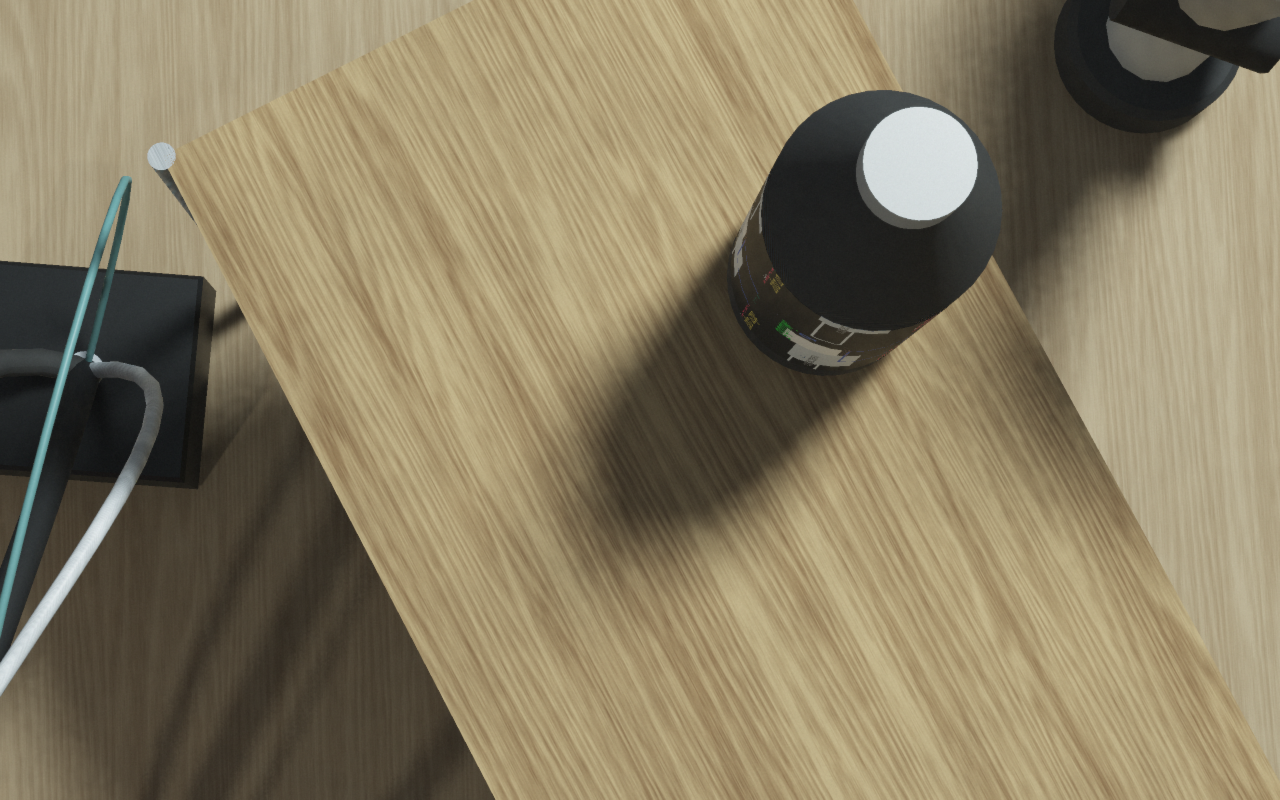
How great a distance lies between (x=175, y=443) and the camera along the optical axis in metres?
1.03

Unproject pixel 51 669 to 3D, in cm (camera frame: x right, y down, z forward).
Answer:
(-27.2, 12.5, 106.5)

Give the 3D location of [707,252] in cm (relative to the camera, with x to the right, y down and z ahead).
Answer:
(2.3, -5.0, 78.5)

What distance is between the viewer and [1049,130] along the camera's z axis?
43.96 inches

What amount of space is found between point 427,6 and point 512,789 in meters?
0.47

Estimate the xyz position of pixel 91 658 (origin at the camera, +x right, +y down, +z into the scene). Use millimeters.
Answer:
(-254, 120, 1066)

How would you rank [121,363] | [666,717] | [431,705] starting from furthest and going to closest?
[431,705] > [121,363] > [666,717]

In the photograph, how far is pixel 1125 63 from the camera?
108.0 centimetres

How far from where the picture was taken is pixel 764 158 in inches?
31.08

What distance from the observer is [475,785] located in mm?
1069

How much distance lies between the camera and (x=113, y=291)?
103.7cm

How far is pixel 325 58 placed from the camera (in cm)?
110.2

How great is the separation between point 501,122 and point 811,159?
0.18 m

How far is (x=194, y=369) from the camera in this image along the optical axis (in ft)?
3.40

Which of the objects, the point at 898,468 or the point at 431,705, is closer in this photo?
the point at 898,468

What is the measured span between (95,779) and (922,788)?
0.45 metres

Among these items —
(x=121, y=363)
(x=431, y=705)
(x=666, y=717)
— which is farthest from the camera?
(x=431, y=705)

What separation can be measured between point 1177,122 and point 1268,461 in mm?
168

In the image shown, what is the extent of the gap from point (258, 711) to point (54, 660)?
0.319 ft

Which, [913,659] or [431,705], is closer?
[913,659]

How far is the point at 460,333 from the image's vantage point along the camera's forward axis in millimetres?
778

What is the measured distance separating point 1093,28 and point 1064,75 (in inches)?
1.21
